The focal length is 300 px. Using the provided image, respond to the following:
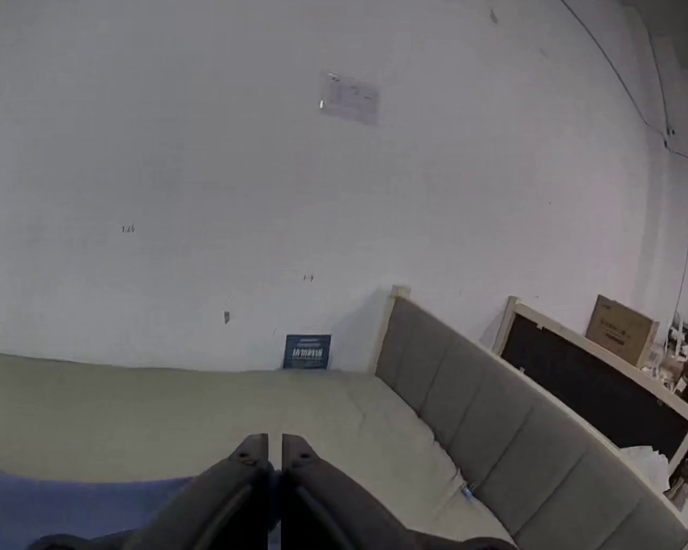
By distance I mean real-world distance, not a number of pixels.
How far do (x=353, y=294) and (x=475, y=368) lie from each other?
0.536m

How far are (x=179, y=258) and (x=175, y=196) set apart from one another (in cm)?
19.9

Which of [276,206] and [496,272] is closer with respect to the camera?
[276,206]

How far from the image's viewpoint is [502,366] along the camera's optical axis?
65.8cm

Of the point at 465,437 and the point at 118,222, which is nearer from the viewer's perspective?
the point at 465,437

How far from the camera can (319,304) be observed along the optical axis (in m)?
1.082

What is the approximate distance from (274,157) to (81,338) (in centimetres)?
90.2

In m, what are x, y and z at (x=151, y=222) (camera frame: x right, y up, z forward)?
(-0.572, 0.176, 0.786)

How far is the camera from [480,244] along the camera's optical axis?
133.4 centimetres

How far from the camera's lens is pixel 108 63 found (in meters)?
0.594

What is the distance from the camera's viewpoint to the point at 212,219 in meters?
0.863

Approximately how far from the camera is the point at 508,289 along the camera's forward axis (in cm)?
151.3

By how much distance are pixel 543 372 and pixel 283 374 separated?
1.336 meters

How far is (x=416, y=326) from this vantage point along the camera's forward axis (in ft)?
3.208

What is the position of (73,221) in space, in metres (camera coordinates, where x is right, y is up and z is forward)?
(-0.816, 0.196, 0.671)

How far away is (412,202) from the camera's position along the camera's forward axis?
113.4 cm

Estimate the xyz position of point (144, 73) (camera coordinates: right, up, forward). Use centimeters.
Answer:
(-56.0, 64.7, 65.8)

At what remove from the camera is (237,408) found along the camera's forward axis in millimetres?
766

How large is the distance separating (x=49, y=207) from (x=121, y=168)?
28.0 cm

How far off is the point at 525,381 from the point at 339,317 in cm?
69.4

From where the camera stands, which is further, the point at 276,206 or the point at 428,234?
the point at 428,234
